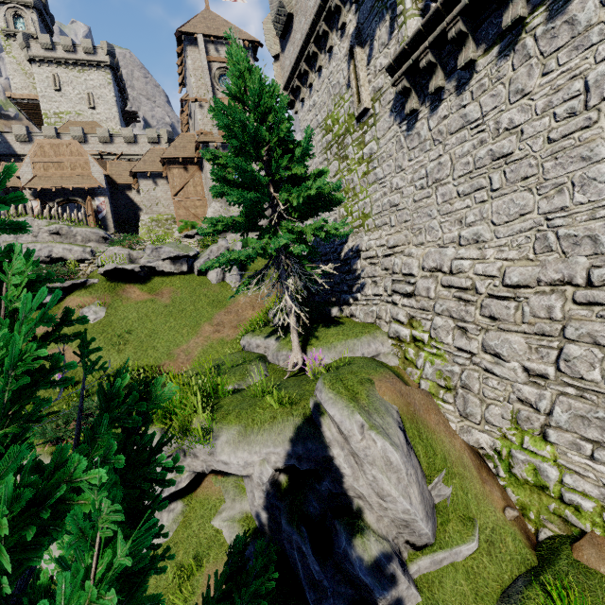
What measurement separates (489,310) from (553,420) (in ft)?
7.49

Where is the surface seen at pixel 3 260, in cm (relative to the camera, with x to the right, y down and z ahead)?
(-149, -21, 150)

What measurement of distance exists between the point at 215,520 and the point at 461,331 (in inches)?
273

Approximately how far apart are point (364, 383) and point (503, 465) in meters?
3.29

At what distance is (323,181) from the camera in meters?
8.11

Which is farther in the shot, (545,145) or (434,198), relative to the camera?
(434,198)

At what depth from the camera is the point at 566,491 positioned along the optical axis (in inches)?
209

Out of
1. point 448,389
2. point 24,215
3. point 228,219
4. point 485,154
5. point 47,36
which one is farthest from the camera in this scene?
point 47,36

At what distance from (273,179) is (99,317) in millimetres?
11616

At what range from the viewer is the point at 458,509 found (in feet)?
18.9

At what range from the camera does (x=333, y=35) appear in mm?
11078

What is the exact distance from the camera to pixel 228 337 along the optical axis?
14.7 meters

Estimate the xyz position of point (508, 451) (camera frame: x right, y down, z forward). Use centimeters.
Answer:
(423, 306, 623)

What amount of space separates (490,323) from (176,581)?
8.10m

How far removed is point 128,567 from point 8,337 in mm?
1105

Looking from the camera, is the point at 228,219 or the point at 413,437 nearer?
the point at 413,437

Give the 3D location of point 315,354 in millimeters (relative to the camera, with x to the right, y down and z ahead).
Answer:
(329, 1352, 7793)

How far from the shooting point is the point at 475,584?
5.15 metres

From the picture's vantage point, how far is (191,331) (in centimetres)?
1498

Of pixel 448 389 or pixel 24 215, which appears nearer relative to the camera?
pixel 448 389

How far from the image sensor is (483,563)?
534cm

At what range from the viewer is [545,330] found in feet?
18.5

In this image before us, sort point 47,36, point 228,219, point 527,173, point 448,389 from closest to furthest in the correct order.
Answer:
point 527,173, point 448,389, point 228,219, point 47,36
